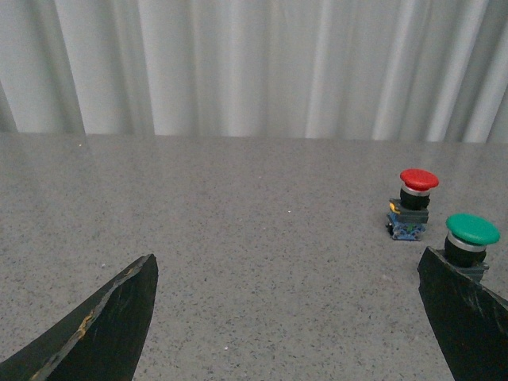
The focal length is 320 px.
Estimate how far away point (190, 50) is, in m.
0.603
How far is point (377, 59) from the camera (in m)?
0.597
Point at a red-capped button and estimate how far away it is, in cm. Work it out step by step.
Location: (421, 180)
Edges: (402, 179), (438, 179)
Apparent size = 438 − 402 = 36 px
Physical size ≈ 3.6 cm
Distance from the camera = focal length × physical size / apparent size = 320 × 3.6 / 36 = 32.0 cm
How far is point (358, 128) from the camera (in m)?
0.663
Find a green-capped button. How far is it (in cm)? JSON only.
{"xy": [470, 228], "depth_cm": 25.1}
